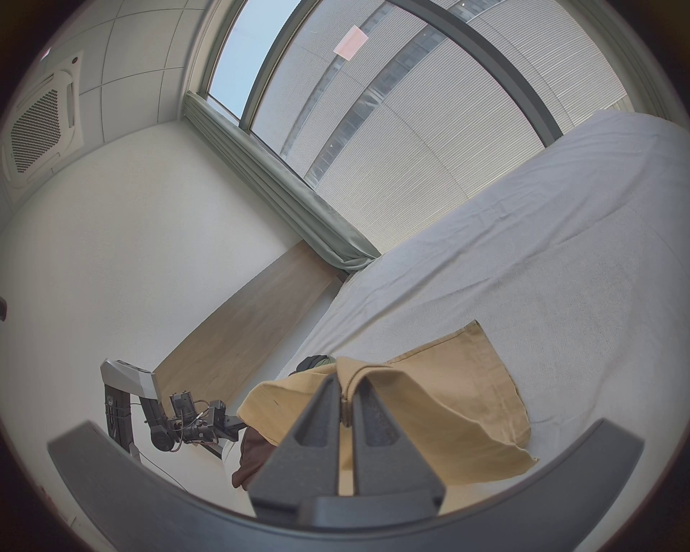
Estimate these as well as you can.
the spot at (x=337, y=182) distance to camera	122cm
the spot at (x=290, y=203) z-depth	128cm
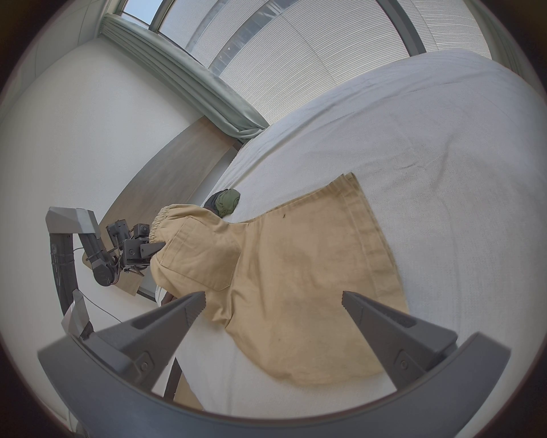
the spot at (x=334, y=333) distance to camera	12cm
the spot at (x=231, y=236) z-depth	33cm
